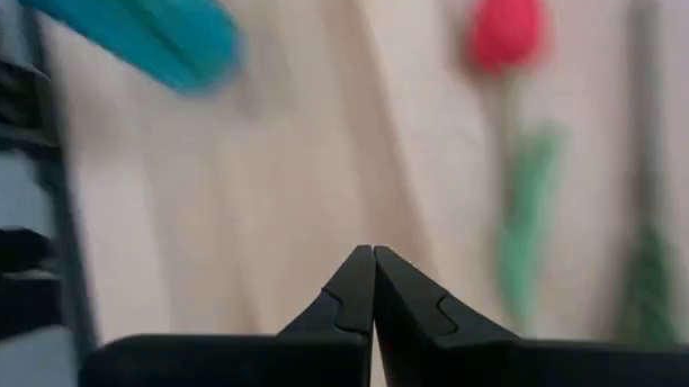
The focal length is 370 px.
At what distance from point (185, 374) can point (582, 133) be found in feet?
0.63

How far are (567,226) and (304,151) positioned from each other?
0.432 ft

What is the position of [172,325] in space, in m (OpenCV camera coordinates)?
(-0.091, 0.070, 0.190)

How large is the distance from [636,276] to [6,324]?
1.071ft

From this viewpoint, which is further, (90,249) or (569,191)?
(90,249)

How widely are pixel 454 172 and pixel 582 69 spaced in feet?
0.26

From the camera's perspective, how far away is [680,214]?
6.43 inches

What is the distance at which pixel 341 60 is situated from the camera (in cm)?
19.0

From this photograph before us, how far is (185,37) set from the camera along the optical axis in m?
0.16

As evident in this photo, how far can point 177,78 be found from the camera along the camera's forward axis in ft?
0.59

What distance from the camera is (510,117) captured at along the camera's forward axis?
0.18 meters

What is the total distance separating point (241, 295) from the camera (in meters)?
0.19

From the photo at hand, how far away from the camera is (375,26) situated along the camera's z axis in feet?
0.62

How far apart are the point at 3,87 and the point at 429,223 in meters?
0.22

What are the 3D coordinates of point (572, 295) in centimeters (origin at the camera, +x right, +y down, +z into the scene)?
(10.4, 4.7, 16.6)

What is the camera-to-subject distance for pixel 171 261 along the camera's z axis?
19.3 centimetres

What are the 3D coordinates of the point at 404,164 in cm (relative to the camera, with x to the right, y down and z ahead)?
(3.0, -1.4, 18.1)

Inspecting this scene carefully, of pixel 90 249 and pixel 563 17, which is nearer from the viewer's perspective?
pixel 563 17

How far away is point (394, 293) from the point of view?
78 mm

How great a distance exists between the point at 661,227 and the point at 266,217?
0.607 ft
